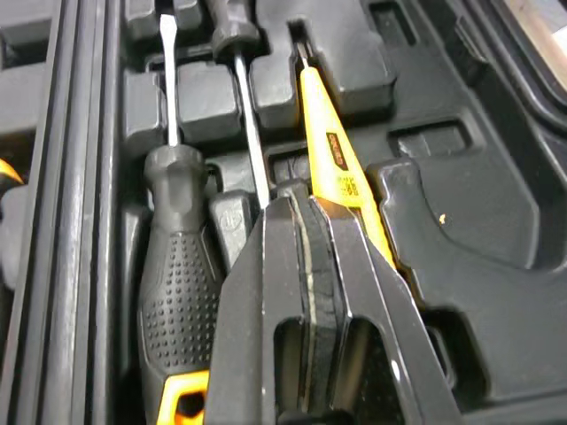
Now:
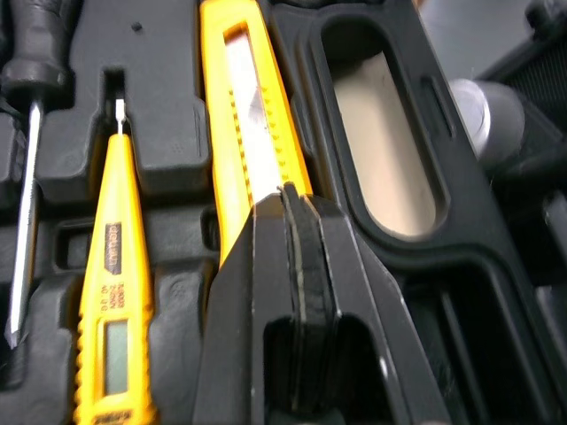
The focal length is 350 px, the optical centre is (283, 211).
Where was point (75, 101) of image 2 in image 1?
[272, 48]
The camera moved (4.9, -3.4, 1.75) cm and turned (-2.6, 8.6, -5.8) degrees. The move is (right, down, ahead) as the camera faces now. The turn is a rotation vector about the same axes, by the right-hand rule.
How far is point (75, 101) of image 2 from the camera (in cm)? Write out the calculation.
In image 1: (272, 48)
Lens distortion: small
With the camera's turn undone = (272, 48) rotated by (2.6, -8.6, 5.8) degrees = (236, 23)
Disparity in x = 236 - 75 = 161 px
Pixels from centre = 236 - 283 = -47 px
Depth = (focal length × move right - pixels from centre × move ahead) / disparity = (350 × 4.9 - (-47) × 1.75) / 161 = (1715 - (-82.25)) / 161 = 1797.25 / 161 = 11.2 cm
